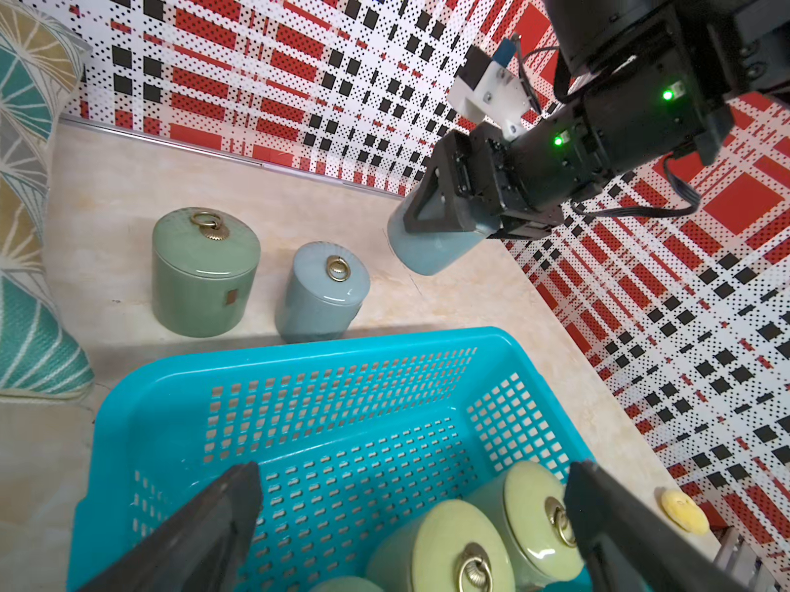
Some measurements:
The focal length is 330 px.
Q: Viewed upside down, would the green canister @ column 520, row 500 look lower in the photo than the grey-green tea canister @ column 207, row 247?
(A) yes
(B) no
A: (B)
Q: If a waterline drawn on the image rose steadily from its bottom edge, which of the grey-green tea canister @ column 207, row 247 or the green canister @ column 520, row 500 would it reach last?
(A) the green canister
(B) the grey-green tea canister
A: (B)
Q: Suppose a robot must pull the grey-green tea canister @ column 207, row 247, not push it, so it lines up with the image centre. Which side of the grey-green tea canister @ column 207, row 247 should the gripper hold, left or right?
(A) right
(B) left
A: (A)
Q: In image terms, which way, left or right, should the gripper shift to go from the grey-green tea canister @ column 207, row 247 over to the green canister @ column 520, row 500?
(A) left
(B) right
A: (B)
